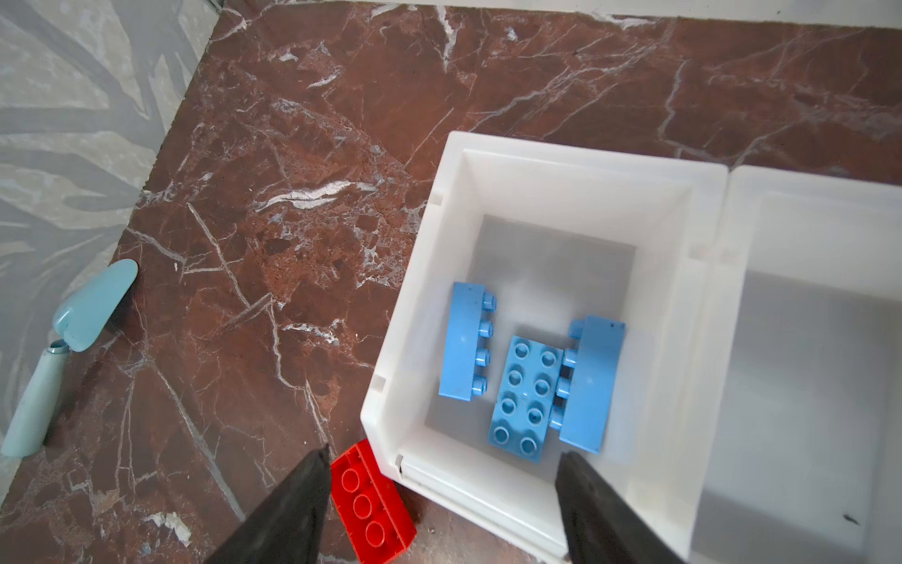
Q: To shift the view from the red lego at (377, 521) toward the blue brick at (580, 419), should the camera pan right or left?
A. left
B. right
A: B
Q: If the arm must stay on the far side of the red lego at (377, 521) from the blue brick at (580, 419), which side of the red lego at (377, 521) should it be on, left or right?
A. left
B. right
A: A
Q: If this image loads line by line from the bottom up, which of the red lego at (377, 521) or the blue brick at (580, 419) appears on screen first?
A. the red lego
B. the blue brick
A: A
